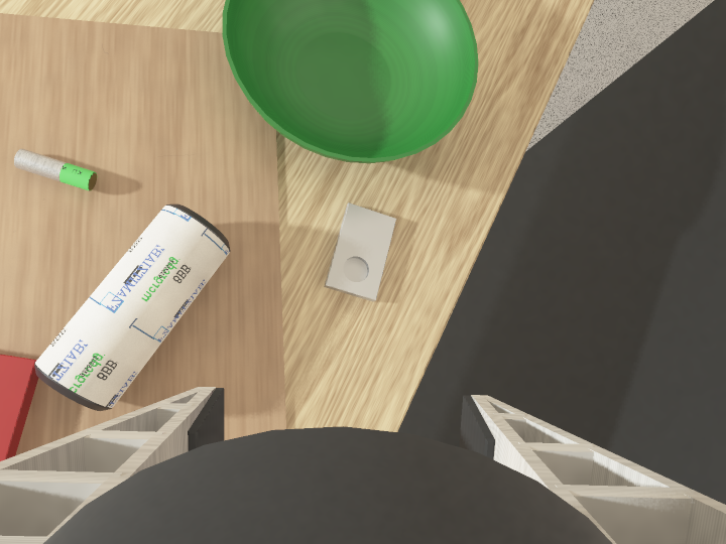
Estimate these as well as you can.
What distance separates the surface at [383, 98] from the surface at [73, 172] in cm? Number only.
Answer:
24.7
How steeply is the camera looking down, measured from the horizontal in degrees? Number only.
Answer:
72
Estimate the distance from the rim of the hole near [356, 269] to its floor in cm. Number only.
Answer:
0.5
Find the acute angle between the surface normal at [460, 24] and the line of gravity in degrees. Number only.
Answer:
71
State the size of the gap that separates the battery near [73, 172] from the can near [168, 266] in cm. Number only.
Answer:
5.7
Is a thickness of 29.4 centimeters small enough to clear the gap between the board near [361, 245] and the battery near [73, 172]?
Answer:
no
